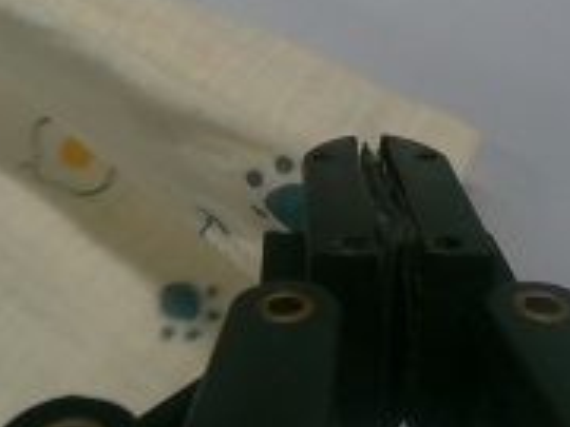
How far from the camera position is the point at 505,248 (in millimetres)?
168

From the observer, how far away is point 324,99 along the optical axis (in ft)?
0.62

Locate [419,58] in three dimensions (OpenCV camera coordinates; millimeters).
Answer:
(41, -47, 205)

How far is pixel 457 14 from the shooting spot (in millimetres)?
213

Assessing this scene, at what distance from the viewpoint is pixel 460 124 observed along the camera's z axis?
0.19 m

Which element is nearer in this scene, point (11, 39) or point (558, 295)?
point (558, 295)

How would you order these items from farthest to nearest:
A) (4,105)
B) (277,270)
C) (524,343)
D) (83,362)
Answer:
(4,105)
(83,362)
(277,270)
(524,343)

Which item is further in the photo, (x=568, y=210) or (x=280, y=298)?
(x=568, y=210)

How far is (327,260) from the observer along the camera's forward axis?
0.08 metres

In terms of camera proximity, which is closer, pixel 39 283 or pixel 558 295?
pixel 558 295

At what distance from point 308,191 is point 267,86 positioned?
10.3 cm

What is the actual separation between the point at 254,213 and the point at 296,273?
7.5 centimetres

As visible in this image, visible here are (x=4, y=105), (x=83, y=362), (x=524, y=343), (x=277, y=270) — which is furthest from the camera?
(x=4, y=105)

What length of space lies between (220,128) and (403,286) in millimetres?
91

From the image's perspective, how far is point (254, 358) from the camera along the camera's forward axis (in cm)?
6.4

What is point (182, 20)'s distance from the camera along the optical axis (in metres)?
0.21

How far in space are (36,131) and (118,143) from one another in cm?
3.7

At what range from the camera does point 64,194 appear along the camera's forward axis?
189 millimetres

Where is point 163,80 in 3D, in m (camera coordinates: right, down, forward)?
(-0.030, -0.033, 0.171)

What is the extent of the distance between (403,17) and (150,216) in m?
0.10

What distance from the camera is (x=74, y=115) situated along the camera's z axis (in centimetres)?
18.6

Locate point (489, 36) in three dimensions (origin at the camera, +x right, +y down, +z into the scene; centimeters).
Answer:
(6.3, -5.5, 20.6)
